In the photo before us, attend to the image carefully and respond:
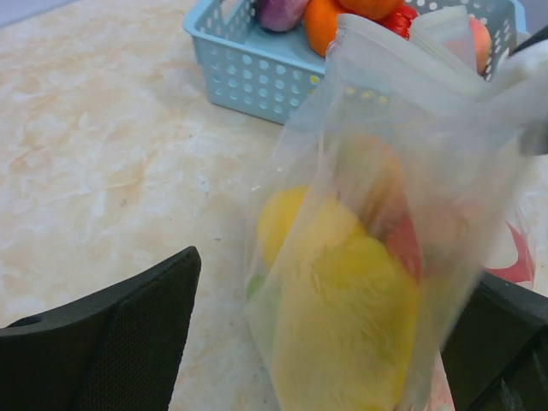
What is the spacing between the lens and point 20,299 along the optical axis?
274 mm

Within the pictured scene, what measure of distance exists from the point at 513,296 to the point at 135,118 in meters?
0.352

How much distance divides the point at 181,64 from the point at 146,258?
223mm

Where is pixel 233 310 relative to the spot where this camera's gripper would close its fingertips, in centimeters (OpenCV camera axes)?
(-4.5, 5.7, 12.7)

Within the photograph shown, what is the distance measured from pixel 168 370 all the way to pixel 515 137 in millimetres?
116

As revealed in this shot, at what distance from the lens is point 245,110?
36.7 cm

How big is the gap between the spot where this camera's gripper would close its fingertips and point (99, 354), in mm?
85

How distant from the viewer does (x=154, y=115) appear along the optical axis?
14.50 inches

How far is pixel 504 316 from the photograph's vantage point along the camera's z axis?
3.22 inches

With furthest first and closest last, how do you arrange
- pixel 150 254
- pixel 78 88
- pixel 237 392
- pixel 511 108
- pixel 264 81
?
pixel 78 88 > pixel 264 81 > pixel 150 254 > pixel 237 392 > pixel 511 108

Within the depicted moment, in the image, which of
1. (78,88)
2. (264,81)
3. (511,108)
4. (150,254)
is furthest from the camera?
(78,88)

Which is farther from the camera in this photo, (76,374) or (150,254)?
(150,254)

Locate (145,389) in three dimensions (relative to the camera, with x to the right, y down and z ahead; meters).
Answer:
(-0.035, 0.051, 0.105)

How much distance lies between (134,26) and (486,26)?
401mm

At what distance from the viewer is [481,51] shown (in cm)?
36.1

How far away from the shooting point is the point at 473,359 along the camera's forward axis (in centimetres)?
9.9

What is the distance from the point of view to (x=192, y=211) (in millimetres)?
316

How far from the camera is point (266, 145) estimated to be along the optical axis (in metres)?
0.355

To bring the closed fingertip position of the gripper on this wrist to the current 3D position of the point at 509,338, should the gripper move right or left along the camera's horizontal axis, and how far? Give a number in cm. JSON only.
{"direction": "right", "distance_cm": 3.9}

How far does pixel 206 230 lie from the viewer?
0.307 m

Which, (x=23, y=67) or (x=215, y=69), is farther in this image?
(x=23, y=67)

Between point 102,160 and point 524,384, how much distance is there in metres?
0.342

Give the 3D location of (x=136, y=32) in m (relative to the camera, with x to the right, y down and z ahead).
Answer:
(-0.153, -0.195, 0.431)

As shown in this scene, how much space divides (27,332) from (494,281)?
0.110m

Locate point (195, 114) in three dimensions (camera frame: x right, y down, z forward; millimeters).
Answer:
(-75, -89, 371)

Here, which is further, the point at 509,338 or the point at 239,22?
the point at 239,22

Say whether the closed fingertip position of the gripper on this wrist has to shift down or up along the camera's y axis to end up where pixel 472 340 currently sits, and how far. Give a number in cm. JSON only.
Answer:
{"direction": "down", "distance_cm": 1.9}
